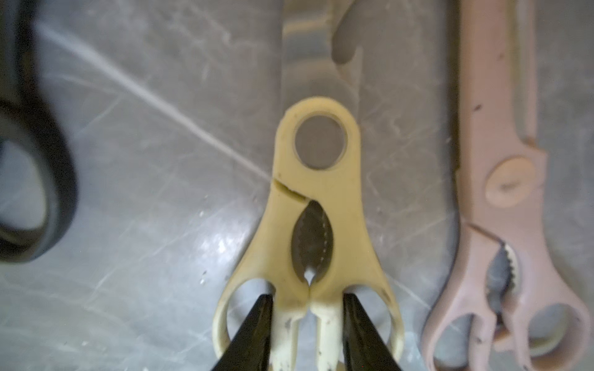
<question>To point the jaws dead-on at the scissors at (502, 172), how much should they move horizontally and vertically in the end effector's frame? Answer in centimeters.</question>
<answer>7.0 centimetres right, then 5.9 centimetres up.</answer>
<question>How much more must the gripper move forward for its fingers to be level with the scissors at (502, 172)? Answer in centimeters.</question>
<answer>Roughly 0.5 centimetres.</answer>
